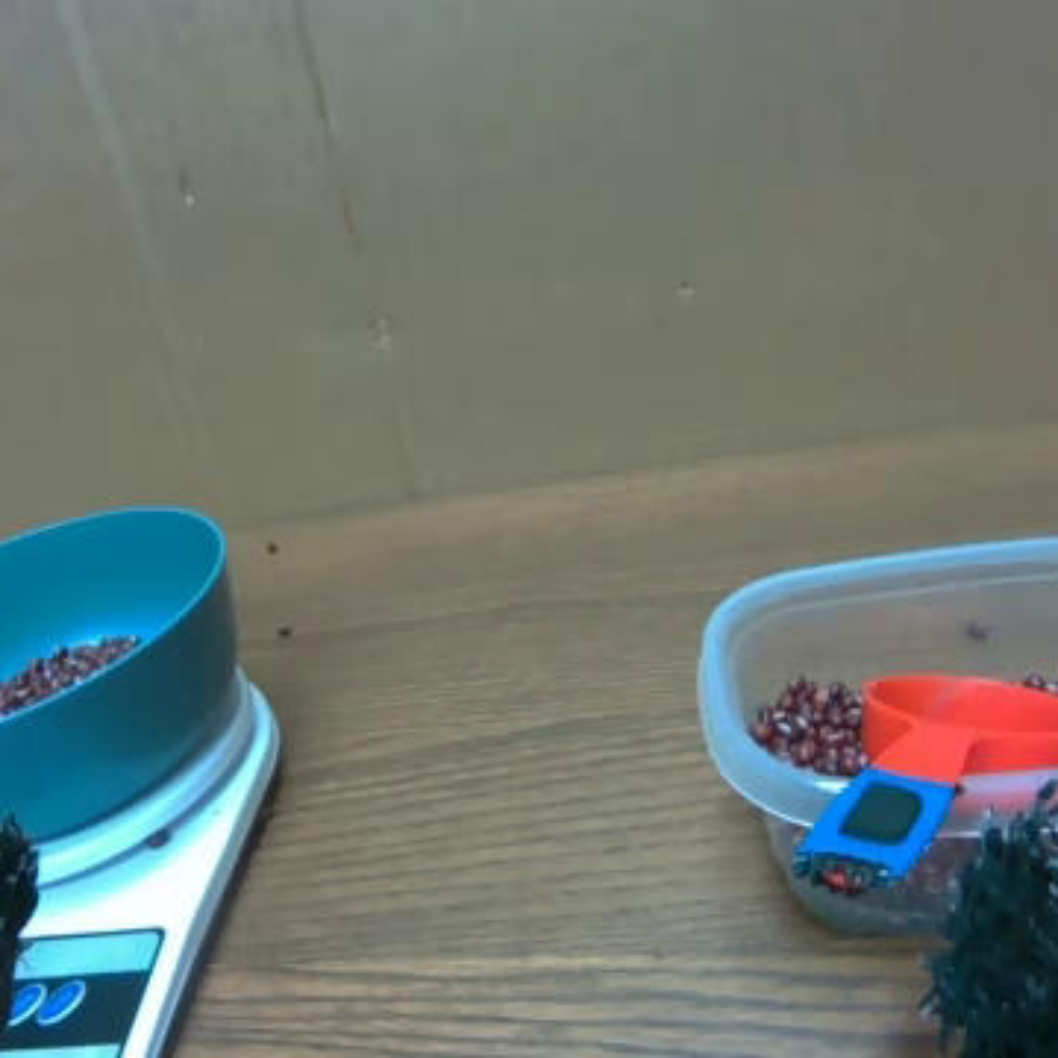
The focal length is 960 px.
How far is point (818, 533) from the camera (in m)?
0.50
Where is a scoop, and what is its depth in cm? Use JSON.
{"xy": [950, 724], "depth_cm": 27.7}
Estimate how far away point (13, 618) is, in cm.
44.0
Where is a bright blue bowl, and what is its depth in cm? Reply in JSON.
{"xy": [113, 574], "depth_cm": 44.7}
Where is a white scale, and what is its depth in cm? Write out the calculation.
Position in the image: (139, 871)
Edges: (58, 838), (221, 906)
Span in the image = sqrt((221 - 58)**2 + (906 - 838)**2) = 177 px
True span ~ 6.3 cm
Distance = focal length * true span / span in the image = 960 * 6.3 / 177 = 34.2 cm
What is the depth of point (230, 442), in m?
0.65
